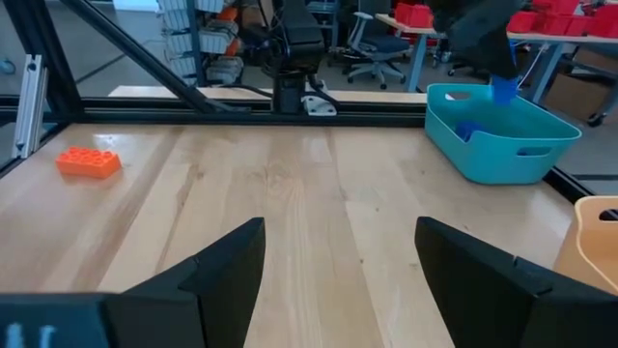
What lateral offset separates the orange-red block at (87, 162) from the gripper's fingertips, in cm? 28.3 to the left
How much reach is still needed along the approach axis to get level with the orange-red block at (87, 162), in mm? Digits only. 261
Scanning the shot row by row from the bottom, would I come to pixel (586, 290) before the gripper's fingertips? yes
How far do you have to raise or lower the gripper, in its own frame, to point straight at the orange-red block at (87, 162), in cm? 6.3 down
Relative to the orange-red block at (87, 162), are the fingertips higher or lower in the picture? lower
